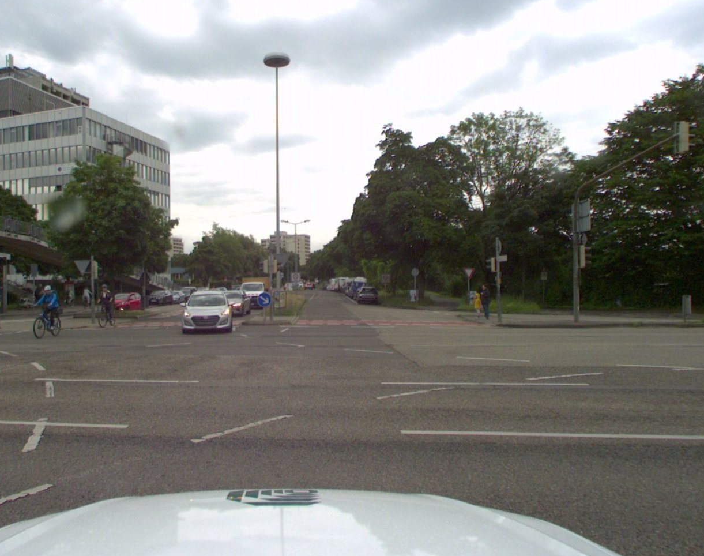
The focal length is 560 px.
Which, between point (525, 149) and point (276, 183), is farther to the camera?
point (525, 149)

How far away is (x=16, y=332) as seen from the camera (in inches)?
780

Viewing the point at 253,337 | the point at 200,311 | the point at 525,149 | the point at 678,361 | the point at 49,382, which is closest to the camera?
the point at 49,382

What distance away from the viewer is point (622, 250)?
34.4 meters

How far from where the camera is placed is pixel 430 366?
33.4ft

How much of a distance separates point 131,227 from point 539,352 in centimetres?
2311

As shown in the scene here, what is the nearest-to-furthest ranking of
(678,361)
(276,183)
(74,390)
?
(74,390), (678,361), (276,183)

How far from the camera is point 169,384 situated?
8.05 meters

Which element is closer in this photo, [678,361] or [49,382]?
[49,382]

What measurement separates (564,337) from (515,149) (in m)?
34.0

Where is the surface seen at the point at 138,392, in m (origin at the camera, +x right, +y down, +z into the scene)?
(-2.95, 1.54, 7.26)

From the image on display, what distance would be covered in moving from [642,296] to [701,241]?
592 centimetres

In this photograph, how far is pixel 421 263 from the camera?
44.7m

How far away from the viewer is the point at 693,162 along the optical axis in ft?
109

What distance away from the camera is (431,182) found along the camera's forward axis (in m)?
47.3

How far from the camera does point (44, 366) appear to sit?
984cm

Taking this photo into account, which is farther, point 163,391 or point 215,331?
point 215,331

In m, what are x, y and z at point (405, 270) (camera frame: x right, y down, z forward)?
(4.37, -0.69, 53.59)

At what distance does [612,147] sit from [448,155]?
1099 centimetres

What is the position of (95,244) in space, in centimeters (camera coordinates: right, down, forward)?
(-1362, -173, 2765)

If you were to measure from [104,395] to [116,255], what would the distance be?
23874 millimetres

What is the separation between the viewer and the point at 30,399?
260 inches

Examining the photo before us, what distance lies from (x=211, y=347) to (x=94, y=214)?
722 inches
